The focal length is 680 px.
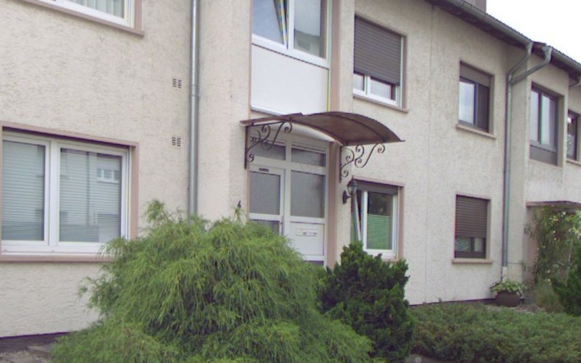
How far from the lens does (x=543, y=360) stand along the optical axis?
7.91 m

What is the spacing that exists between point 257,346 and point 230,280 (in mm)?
449

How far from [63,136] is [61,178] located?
489mm

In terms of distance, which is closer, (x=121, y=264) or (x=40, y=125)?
(x=121, y=264)

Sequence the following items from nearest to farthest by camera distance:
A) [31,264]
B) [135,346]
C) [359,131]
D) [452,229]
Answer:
[135,346] → [31,264] → [359,131] → [452,229]

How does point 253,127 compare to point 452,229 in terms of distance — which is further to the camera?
point 452,229

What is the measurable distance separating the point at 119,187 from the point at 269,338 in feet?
15.3

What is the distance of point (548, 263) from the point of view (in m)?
16.8

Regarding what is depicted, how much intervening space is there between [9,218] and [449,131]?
10.2m

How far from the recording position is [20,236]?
24.1 feet

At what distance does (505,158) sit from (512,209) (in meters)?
1.15

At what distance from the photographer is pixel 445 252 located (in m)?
14.9

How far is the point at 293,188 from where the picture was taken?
11.2 metres

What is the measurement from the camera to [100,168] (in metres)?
8.30

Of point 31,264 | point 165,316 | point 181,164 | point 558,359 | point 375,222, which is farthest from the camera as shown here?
point 375,222

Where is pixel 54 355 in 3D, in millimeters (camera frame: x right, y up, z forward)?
(-1755, -1247, 4822)

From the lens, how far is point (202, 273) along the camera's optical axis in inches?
175

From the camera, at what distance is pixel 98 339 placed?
4.01 meters

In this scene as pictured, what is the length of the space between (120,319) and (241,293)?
32.2 inches

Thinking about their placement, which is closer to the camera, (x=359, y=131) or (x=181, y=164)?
(x=181, y=164)

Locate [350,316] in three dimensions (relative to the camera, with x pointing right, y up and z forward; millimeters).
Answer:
(526, -1166, 6254)

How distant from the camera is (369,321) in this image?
633cm

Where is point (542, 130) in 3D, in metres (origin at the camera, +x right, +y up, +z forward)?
(5.99, 1.12, 18.40)
